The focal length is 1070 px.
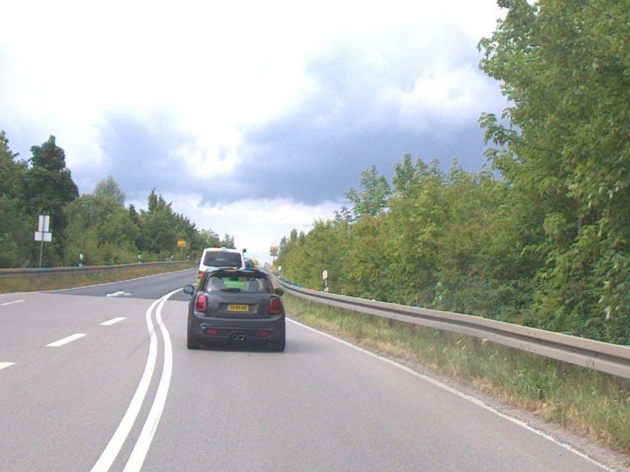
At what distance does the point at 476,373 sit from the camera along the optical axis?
14658mm

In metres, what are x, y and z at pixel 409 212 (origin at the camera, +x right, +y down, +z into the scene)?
(2.32, -0.56, 26.47)

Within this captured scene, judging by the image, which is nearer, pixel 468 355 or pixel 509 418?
pixel 509 418

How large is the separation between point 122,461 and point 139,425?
1.76 m

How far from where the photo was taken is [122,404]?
1139cm

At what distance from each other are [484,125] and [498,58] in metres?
1.29

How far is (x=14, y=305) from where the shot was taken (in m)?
31.0

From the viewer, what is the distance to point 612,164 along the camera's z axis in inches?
609

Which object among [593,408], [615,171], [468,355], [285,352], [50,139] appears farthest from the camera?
[50,139]

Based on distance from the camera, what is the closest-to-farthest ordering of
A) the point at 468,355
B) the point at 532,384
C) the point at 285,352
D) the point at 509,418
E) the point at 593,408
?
the point at 593,408 → the point at 509,418 → the point at 532,384 → the point at 468,355 → the point at 285,352

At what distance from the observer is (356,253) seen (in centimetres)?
3415

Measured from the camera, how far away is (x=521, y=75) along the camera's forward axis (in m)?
18.0

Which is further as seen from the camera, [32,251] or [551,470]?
[32,251]

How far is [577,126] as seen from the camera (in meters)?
18.3

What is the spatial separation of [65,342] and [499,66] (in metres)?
9.21

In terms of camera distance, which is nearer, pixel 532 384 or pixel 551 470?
pixel 551 470

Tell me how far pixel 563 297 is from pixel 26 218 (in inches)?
1499

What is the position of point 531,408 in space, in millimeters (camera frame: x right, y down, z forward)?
(2325, 1772, 11410)

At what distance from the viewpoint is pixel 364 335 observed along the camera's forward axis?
72.2 ft

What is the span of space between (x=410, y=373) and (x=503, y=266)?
28.5 feet

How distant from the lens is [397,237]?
29.8 meters

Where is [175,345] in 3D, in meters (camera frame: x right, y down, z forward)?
(-2.50, 1.87, 19.20)

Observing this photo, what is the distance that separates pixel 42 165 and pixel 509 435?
48574 millimetres
